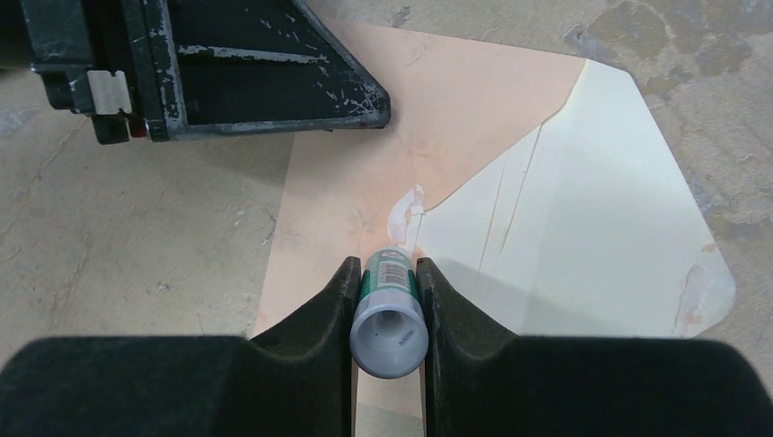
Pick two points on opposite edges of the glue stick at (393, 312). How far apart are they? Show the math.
Real size: about 1.7 cm
Edges: (355, 312), (421, 312)
Size in pixels = 421 - 355 = 66 px
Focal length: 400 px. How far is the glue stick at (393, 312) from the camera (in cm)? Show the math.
Distance from the camera = focal length * real size / size in pixels = 400 * 1.7 / 66 = 10.3 cm
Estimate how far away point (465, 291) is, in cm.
16.5
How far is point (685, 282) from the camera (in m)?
0.159
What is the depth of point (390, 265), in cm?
13.2
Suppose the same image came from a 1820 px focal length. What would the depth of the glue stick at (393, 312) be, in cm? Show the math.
Distance from the camera = focal length * real size / size in pixels = 1820 * 1.7 / 66 = 46.9 cm
